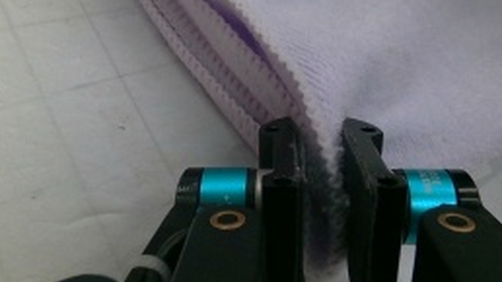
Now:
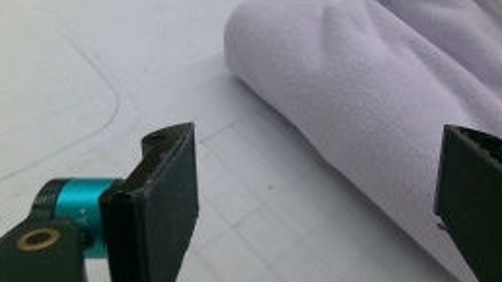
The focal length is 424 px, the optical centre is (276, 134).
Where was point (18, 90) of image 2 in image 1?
out of view
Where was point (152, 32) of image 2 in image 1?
out of view
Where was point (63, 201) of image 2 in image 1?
on the gripper
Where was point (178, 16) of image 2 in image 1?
out of view
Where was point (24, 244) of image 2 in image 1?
on the gripper
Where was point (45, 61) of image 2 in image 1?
out of view
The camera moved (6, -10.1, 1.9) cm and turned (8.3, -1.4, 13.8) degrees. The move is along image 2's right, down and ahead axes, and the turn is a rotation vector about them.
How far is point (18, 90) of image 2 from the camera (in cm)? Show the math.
Same point in image 1: out of view, so can't triangulate
Depth ≈ 22.0 cm
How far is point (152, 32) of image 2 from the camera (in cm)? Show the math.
Same point in image 1: out of view, so can't triangulate
Depth ≈ 27.5 cm
